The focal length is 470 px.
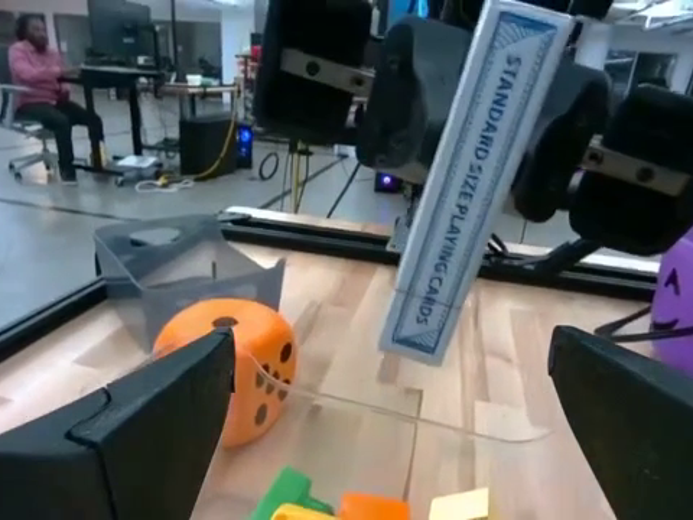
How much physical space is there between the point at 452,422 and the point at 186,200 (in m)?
3.674

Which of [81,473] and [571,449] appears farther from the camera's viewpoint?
[571,449]

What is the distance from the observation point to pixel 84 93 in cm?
375.4

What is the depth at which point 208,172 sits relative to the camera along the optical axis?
4339 mm

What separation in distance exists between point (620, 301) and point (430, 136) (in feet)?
1.932

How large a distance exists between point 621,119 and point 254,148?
5122mm

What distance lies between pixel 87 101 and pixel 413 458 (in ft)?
14.188

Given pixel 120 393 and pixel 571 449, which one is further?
pixel 571 449

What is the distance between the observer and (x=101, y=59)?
3726mm

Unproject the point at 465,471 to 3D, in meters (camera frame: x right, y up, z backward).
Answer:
(0.084, -0.148, -0.324)

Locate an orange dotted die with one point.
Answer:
[236,364]

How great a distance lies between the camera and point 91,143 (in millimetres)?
4019

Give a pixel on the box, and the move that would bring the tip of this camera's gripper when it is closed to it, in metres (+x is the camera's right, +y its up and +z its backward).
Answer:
(462, 181), offset (0.017, 0.039, -0.005)

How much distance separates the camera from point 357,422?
36.5 centimetres

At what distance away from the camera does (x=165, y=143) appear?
175.96 inches

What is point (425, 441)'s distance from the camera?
34.9 centimetres

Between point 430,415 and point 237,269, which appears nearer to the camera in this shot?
point 430,415

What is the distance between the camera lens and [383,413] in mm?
376

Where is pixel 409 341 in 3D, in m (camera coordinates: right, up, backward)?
(0.017, -0.022, -0.127)
